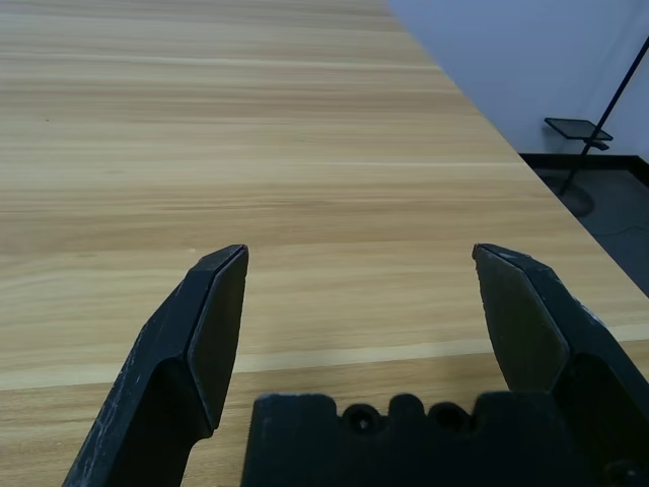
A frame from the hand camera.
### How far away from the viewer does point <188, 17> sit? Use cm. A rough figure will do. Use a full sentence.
In camera coordinates, point <188, 17> has a depth of 56 cm.

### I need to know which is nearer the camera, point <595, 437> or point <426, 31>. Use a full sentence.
Comparing point <595, 437> with point <426, 31>, the nearer to the camera is point <595, 437>.

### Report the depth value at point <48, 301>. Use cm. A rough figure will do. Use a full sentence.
Point <48, 301> sits 19 cm from the camera.

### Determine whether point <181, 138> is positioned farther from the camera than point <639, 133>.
nope

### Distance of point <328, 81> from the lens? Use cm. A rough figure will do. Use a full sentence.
Point <328, 81> has a depth from the camera of 43 cm.

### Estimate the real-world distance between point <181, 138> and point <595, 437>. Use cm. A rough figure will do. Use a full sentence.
The distance from point <181, 138> to point <595, 437> is 31 cm.

